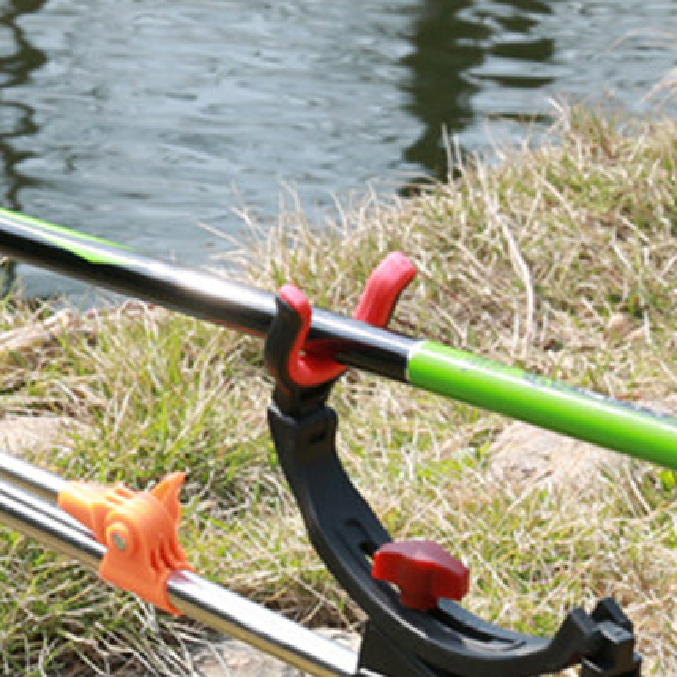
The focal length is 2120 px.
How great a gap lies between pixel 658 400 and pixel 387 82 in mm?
3716

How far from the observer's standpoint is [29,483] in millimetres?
2326

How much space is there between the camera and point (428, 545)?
2.07 meters

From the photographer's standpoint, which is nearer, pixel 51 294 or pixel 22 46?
pixel 51 294

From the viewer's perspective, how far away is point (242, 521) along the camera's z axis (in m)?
3.73

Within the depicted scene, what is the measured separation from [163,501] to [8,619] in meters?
1.24

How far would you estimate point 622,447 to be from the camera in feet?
6.11

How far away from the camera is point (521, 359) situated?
179 inches

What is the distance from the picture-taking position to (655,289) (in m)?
4.82

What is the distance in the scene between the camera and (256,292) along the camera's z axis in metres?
2.13

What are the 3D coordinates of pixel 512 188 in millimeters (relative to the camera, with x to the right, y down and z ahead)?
(435, -376, 5334)

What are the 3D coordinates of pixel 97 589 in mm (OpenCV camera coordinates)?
(-394, 409, 3453)

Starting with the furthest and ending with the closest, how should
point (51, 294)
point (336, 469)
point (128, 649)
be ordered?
point (51, 294) → point (128, 649) → point (336, 469)

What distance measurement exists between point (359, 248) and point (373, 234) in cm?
12

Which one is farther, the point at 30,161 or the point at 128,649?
the point at 30,161

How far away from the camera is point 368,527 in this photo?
7.06ft

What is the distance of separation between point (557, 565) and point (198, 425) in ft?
2.81

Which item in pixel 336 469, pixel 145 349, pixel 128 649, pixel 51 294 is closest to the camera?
pixel 336 469

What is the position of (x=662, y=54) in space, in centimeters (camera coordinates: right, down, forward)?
(120, -105, 787)

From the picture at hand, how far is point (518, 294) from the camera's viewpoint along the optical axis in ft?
15.9

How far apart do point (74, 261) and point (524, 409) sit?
1.79ft

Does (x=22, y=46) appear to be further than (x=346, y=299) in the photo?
Yes

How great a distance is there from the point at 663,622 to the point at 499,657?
1.30m
